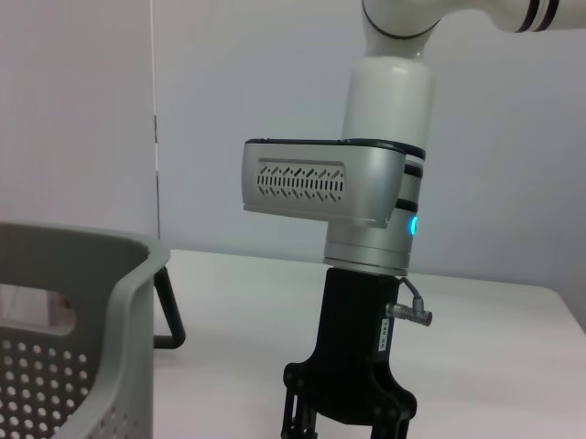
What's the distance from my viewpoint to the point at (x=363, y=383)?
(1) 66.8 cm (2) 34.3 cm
(2)
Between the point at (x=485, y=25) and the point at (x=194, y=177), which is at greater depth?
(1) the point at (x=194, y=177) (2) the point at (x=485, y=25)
(1)
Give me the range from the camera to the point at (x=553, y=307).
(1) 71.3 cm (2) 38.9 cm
(1)
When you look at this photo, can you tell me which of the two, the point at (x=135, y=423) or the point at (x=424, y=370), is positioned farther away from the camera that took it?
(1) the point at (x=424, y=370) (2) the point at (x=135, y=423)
(1)
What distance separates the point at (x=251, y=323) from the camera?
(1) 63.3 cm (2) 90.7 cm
(1)
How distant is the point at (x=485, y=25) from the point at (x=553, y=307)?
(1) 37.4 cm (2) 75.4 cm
(1)
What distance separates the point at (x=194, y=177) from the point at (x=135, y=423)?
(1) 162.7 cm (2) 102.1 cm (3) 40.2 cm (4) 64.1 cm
(4)
